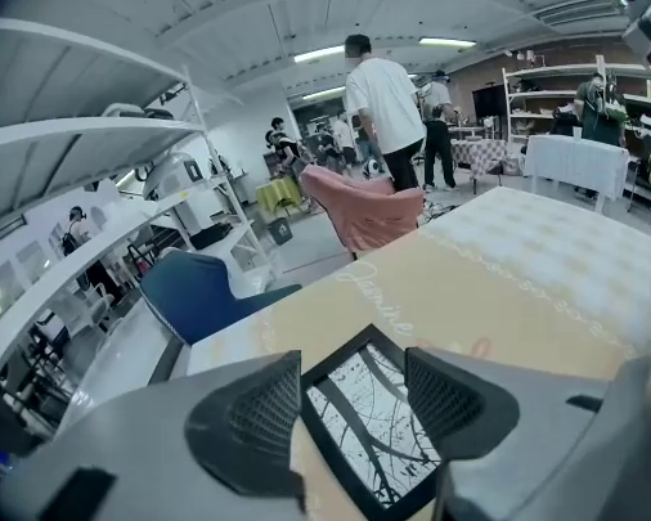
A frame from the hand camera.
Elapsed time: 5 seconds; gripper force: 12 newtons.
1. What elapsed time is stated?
The stated elapsed time is 5 seconds.
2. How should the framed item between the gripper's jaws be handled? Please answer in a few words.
Grip gently by the frame edges.
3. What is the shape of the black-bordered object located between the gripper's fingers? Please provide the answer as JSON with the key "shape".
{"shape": "rectangular"}
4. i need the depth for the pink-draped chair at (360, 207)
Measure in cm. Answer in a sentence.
The depth at the pink-draped chair at (360, 207) is 101 cm.
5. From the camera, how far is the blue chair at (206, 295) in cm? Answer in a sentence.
The blue chair at (206, 295) has a depth from the camera of 73 cm.
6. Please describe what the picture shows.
The picture shows a gripper at a cloth-covered table with a black-framed picture of branches between its jaws, in a large room containing chairs, shelves and several people.
